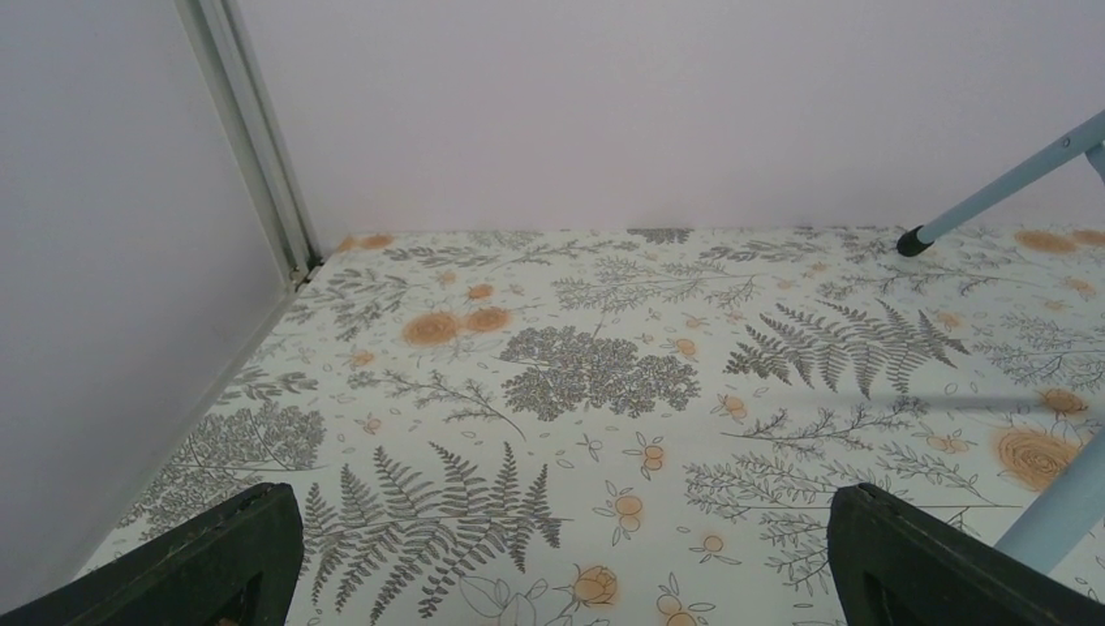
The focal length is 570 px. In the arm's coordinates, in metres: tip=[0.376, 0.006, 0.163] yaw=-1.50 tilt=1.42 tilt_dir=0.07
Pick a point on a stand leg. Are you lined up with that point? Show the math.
Stand leg: at (1057, 521)
Going straight down, the gripper lands: below the picture
Offset right in the picture ≈ 0.140 m
Offset up in the picture ≈ 0.042 m
Picture right, in the arm's axes = (cos(yaw), sin(yaw)) = (cos(-1.50), sin(-1.50)) = (0.071, -0.997)
Picture up, in the arm's axes = (-sin(yaw), cos(yaw)) = (0.997, 0.071)
Move = offset right × picture right + offset up × picture up = 0.140 × (0.071, -0.997) + 0.042 × (0.997, 0.071) = (0.052, -0.137) m
New position = tip + move = (0.376, 0.006) + (0.052, -0.137) = (0.428, -0.131) m
Distance to move = √(0.052² + (-0.137)²) = 0.147 m
Lined up (within 0.02 m)? 0.147 ≥ 0.02, so no
